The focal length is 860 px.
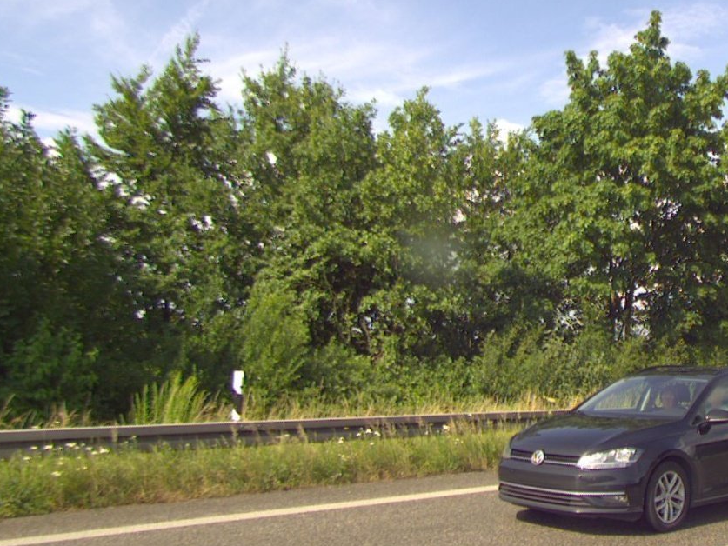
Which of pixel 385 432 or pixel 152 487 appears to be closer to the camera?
pixel 152 487

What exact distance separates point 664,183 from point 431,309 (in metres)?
5.98

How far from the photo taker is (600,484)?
697 centimetres

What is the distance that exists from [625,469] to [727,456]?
1.31 metres

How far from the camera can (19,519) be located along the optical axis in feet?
28.4

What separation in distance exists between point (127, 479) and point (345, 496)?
226cm

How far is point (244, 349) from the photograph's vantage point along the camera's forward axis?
47.2 ft

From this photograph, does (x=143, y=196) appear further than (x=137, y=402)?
Yes

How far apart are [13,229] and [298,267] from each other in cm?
724

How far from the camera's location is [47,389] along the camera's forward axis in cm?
1198

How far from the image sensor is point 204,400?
1383cm

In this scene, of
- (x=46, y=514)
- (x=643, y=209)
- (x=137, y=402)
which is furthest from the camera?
(x=643, y=209)

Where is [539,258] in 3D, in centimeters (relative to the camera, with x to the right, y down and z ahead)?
(440, -37, 2138)

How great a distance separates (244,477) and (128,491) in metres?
1.29

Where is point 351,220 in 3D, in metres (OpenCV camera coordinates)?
(-0.21, -1.18, 20.92)

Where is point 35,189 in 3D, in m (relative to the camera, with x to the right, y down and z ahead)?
(-4.42, -1.05, 13.14)

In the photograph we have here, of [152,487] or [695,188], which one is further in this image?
[695,188]

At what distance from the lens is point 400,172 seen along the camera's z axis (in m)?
18.7

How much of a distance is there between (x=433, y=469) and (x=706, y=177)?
1058 centimetres

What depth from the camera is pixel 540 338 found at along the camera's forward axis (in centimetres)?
1970

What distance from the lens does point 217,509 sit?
879 centimetres

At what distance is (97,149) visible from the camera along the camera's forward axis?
23642mm

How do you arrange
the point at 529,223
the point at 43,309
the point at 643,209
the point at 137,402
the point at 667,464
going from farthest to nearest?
the point at 529,223, the point at 643,209, the point at 43,309, the point at 137,402, the point at 667,464
